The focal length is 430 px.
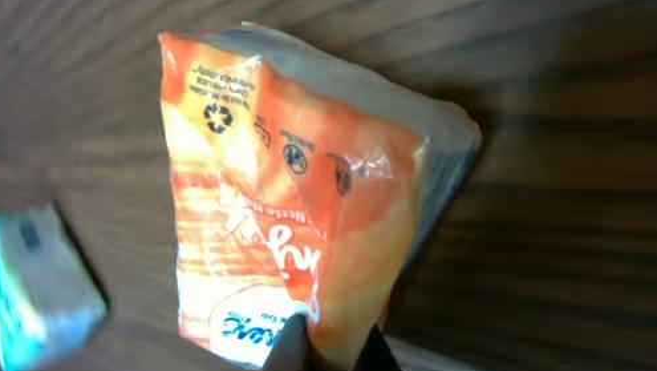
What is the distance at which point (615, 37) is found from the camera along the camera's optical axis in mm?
64

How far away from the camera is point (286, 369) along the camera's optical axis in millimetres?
69

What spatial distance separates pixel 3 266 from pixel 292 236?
0.472 ft

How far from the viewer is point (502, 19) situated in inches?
2.84

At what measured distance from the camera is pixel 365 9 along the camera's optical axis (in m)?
0.086

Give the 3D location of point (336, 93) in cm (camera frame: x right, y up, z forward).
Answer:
(0.1, 1.5, 7.0)

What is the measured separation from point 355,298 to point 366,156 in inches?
0.90

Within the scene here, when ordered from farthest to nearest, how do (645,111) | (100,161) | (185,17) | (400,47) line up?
(100,161) → (185,17) → (400,47) → (645,111)

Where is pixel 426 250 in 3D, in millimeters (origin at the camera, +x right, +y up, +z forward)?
(21, -14, 92)

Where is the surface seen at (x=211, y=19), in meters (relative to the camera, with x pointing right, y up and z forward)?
(-0.030, 0.042, 0.111)

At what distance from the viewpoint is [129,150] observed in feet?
0.480

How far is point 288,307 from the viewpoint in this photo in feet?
0.281

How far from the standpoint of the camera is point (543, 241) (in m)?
0.077

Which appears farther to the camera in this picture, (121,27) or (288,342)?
(121,27)

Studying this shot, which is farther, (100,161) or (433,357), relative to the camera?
(100,161)

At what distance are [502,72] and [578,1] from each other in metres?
0.015

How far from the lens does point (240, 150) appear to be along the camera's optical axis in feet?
0.267

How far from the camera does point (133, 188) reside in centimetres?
15.1

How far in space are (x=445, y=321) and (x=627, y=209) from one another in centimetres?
4.3

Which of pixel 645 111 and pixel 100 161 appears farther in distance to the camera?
pixel 100 161

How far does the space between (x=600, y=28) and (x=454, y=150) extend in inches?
1.13

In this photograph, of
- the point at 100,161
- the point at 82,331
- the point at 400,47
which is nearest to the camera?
the point at 400,47

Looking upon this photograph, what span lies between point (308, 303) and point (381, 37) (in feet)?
0.174
